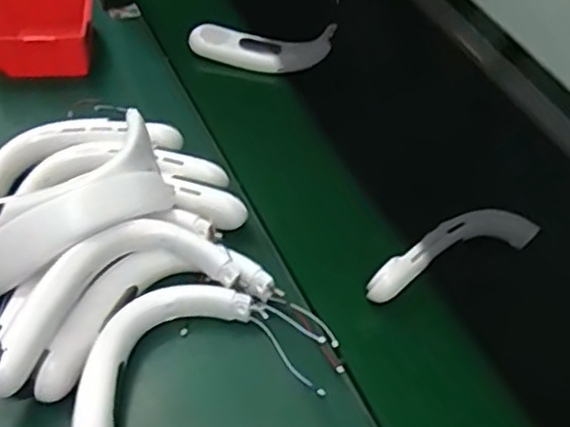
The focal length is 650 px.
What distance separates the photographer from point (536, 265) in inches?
34.07

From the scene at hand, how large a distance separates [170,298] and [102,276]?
0.212ft

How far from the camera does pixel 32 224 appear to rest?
0.553 m

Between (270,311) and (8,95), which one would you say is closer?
(270,311)

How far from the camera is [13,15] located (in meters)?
0.818

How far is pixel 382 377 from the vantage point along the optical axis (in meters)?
0.869

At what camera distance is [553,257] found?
0.859 m

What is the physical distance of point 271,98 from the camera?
2.919ft

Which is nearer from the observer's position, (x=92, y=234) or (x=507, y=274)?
(x=92, y=234)

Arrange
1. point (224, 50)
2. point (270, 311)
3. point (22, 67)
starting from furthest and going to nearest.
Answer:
point (224, 50) > point (22, 67) > point (270, 311)

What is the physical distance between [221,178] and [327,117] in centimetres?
25.4

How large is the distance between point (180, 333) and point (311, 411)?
142 mm

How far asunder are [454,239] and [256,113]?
35.7 centimetres

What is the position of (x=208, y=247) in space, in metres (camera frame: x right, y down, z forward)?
(-0.070, 0.031, 0.583)

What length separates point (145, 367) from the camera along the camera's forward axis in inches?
23.34

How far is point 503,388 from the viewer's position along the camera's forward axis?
87.0 cm

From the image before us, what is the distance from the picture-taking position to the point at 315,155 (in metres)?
0.909

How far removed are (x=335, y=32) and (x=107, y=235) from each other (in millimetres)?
435

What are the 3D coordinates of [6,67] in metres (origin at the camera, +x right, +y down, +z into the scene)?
(-0.340, -0.178, 0.778)

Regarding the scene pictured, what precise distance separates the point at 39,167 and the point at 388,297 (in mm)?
382

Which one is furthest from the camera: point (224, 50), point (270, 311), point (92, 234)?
point (224, 50)

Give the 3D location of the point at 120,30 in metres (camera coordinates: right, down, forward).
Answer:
(-0.227, -0.253, 0.884)
